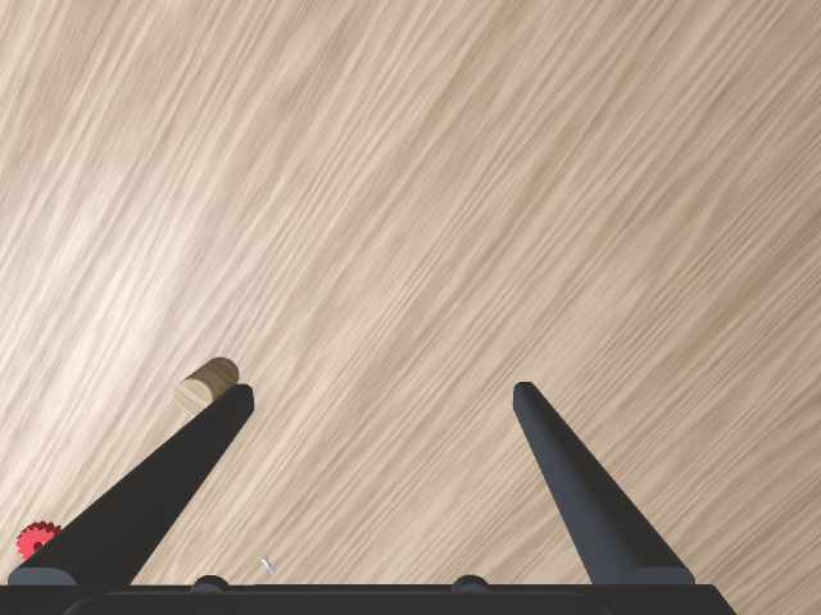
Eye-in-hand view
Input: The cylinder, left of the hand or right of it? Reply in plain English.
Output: Should be left.
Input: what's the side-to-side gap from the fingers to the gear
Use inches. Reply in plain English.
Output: For the gear: 12.7 inches left.
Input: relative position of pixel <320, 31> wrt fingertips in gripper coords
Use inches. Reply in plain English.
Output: I'd say 2.0 inches left, 6.5 inches up and 7.3 inches forward.
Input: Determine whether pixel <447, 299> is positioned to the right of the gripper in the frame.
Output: Yes
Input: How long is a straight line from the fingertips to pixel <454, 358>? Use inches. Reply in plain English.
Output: Close to 7.6 inches.
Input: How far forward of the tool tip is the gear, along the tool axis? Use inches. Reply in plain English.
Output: Approximately 6.8 inches.
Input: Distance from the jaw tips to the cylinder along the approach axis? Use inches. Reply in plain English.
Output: Estimated 5.5 inches.
